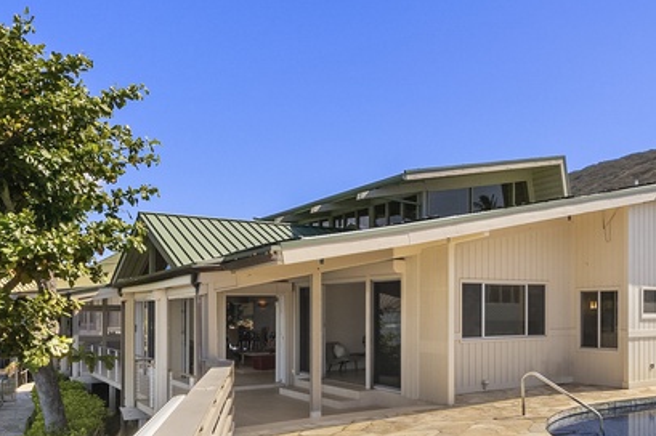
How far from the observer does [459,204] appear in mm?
14509

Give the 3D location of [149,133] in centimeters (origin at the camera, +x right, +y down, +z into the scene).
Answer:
(-348, -161, 1428)

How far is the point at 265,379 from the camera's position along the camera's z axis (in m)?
15.3

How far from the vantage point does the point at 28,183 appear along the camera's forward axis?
12.4 m

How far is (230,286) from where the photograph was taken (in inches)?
443

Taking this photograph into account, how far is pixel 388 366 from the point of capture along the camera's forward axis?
39.7ft

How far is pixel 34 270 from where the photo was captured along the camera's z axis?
463 inches

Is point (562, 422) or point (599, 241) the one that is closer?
point (562, 422)

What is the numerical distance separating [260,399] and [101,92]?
679 cm

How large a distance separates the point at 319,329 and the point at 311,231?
23.2 feet

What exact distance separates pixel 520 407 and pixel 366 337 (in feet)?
12.5

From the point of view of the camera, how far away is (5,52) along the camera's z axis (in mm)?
12758

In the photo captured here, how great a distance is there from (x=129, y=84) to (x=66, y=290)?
6807 millimetres

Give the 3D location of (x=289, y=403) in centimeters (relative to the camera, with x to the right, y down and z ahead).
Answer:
(-68, 361, 1194)

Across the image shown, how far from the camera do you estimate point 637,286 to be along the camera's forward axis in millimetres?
11771

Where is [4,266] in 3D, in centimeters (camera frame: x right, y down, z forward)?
(-502, 91, 1120)

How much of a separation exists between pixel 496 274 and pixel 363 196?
13.2 ft

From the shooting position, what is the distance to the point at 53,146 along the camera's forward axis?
1257cm

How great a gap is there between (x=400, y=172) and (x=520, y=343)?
14.9 ft
